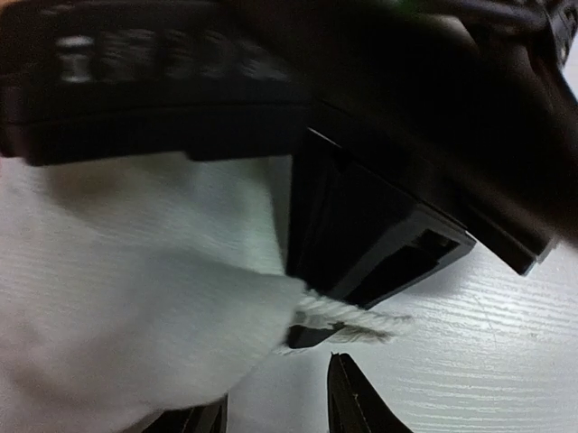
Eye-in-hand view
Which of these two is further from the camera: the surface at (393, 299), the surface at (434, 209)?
the surface at (393, 299)
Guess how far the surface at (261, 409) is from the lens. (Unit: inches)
4.7 inches
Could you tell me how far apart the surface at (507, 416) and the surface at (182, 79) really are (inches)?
6.6 inches
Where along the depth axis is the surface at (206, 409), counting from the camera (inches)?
2.8 inches
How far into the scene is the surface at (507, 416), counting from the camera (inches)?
3.6 inches
